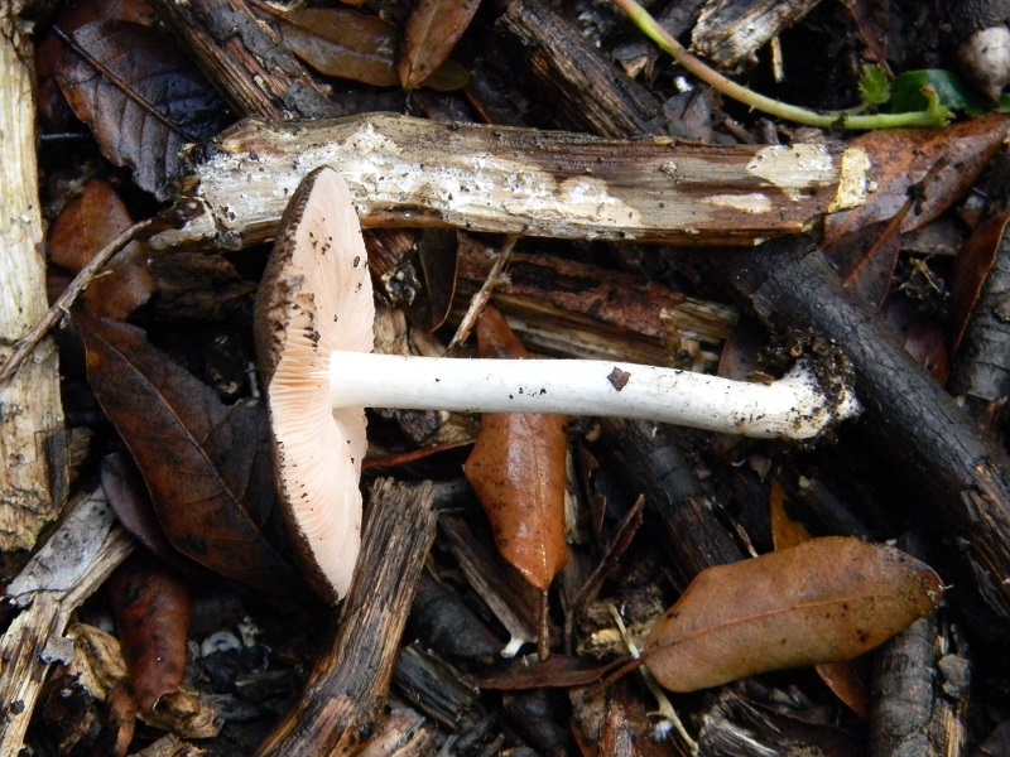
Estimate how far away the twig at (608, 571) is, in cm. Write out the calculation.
Edges: (643, 495), (565, 640)
Physical span ≈ 3.2 cm
Span in pixels = sqrt((643 - 565)^2 + (640 - 495)^2) = 165 px
Focal length ≈ 2420 px
Depth = focal length * physical span / span in pixels = 2420 * 3.2 / 165 = 46.9 cm
